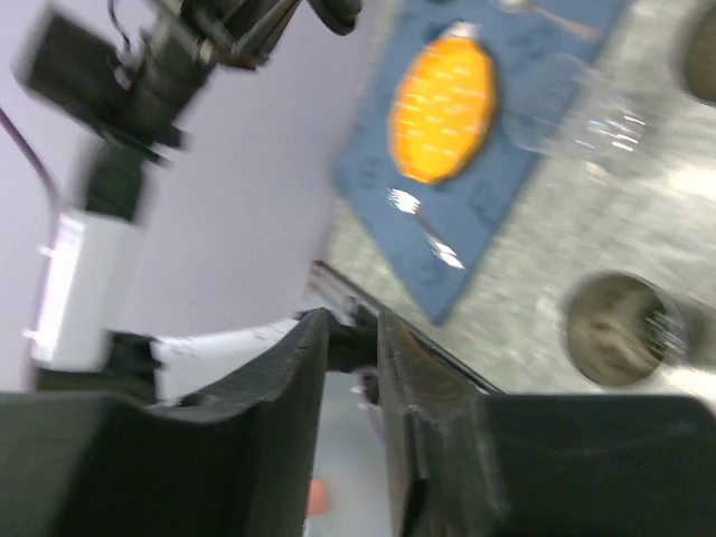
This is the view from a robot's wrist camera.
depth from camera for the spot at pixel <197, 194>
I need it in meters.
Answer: 0.778 m or so.
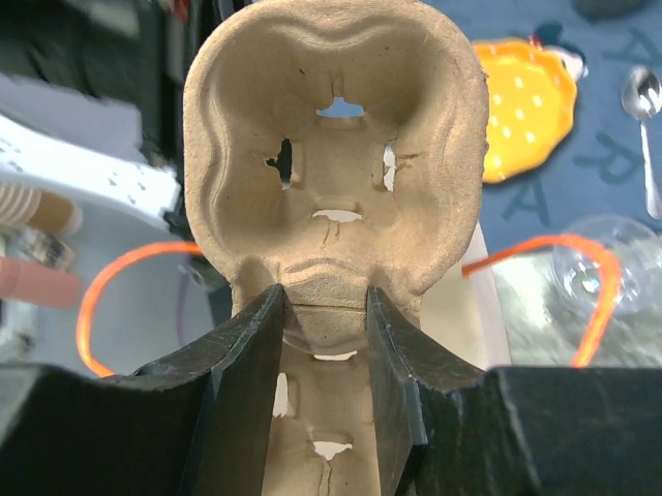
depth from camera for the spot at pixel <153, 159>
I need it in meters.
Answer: 0.217 m or so.
